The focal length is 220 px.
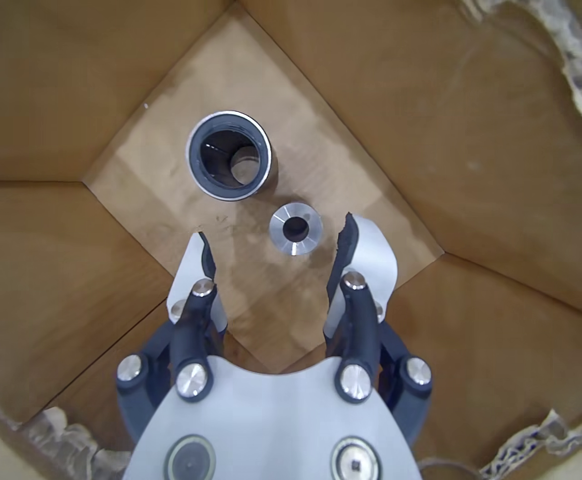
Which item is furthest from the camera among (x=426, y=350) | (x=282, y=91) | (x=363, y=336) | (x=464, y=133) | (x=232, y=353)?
(x=232, y=353)

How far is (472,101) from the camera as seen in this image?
7.1 cm

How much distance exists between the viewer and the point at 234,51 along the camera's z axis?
0.17 meters

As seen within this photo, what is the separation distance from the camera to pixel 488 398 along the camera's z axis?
0.312 ft

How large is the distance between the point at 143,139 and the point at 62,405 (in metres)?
0.19

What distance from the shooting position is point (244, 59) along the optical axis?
0.17m

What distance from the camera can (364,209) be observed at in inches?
7.54

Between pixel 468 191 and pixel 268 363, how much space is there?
0.23m

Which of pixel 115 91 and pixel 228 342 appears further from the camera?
pixel 228 342

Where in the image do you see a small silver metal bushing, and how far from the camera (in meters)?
(294, 229), 0.155 meters

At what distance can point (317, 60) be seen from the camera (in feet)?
0.46

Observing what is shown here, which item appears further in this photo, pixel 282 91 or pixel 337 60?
pixel 282 91

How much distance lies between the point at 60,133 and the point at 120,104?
4.9cm

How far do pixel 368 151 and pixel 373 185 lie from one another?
29 millimetres

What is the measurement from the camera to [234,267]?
0.689 ft

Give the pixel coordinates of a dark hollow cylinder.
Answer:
(229, 157)

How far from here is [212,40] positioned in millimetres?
172

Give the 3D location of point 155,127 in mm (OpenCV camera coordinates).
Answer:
(-112, -93, 188)

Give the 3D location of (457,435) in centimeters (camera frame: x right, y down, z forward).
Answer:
(8.6, 9.9, 9.4)
